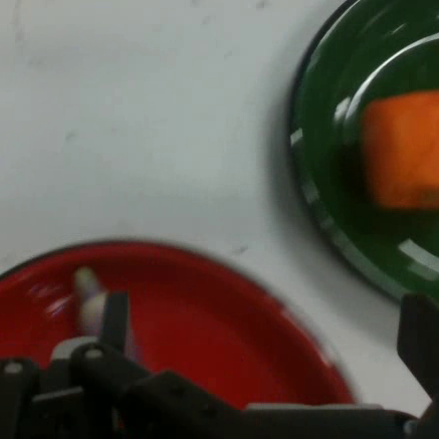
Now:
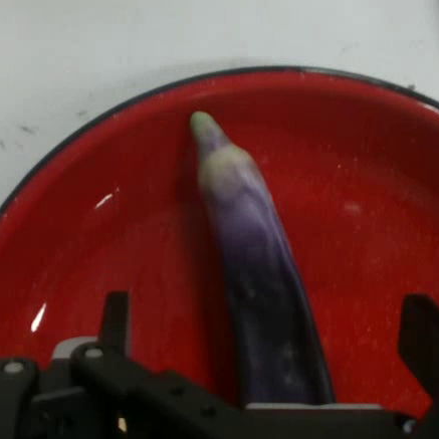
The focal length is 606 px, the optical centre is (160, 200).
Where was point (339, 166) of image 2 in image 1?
[184, 311]
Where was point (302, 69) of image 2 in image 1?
[153, 244]
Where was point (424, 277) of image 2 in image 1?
[243, 398]
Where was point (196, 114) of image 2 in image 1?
[81, 268]
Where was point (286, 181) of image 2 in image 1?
[149, 320]
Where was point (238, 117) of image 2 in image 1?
[112, 273]
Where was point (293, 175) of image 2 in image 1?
[153, 316]
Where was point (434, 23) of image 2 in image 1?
[262, 203]
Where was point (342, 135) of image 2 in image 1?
[183, 290]
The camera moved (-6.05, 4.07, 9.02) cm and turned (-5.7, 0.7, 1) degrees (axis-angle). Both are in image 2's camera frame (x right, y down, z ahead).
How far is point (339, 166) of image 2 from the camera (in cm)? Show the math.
Match in image 1: (184, 311)
Lens distortion: small
With the camera's turn undone = (184, 311) rotated by (5.7, -0.7, -1) degrees = (178, 249)
Parallax in x = 178 - 339 = -161 px
Pixels from centre = 178 - 160 = 18 px
Depth = (focal length * move right - pixels from centre * move ahead) / parallax = (606 * (-6.05) - 18 * 9.02) / (-161) = (-3666.3 - 162.36) / (-161) = -3828.66 / (-161) = 23.8 cm
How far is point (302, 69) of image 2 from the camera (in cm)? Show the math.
Match in image 1: (153, 244)
Lens distortion: small
With the camera's turn undone = (153, 244) rotated by (5.7, -0.7, -1) degrees = (146, 184)
Parallax in x = 146 - 302 = -156 px
Pixels from centre = 146 - 160 = -14 px
Depth = (focal length * move right - pixels from centre * move ahead) / parallax = (606 * (-6.05) - (-14) * 9.02) / (-156) = (-3666.3 - (-126.28)) / (-156) = -3540.02 / (-156) = 22.7 cm
